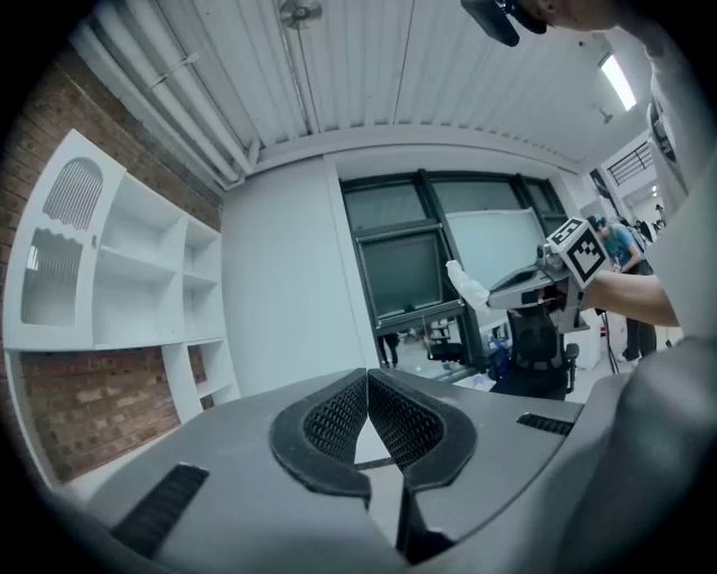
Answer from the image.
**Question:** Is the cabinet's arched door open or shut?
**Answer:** It looks open.

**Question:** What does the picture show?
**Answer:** A fisheye view from a gripper in an indoor room, with a white shelving unit on the left and a person's arm with a second, marker-topped gripper on the right.

**Question:** The spot at 453,163 nearer to the lens than the point near 466,284? (Y/N)
**Answer:** N

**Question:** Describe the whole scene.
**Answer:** A gripper with black, textured fingers fills the bottom of a wide, round view of a room with a white ribbed ceiling. On the left, white shelves stand against a brick wall, and dark-framed windows are in the middle. On the right, a person's arm is by another gripper holding a pale bottle-like object, with an office chair and other people behind.

